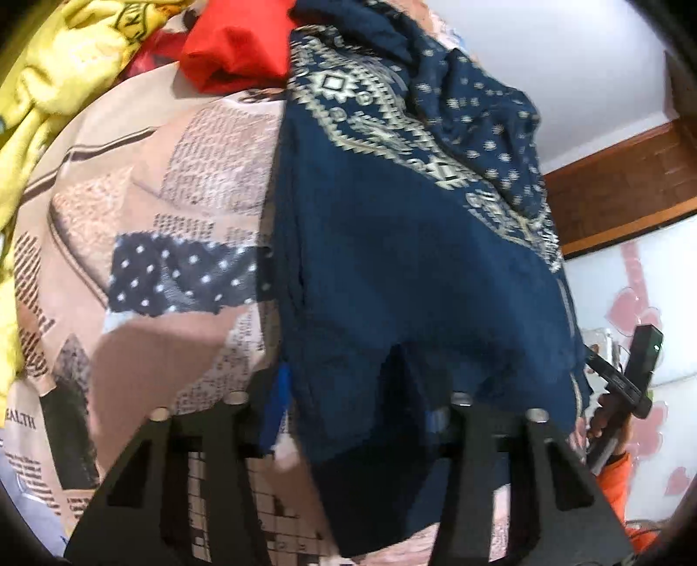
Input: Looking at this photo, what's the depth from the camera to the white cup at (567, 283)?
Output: white cup not found
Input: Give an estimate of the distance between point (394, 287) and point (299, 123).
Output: 108 mm
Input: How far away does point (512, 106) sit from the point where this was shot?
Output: 177 mm
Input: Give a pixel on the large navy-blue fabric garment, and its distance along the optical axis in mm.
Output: (392, 270), 128 mm
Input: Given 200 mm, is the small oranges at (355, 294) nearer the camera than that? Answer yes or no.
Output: not found
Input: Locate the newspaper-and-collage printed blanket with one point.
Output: (153, 209)
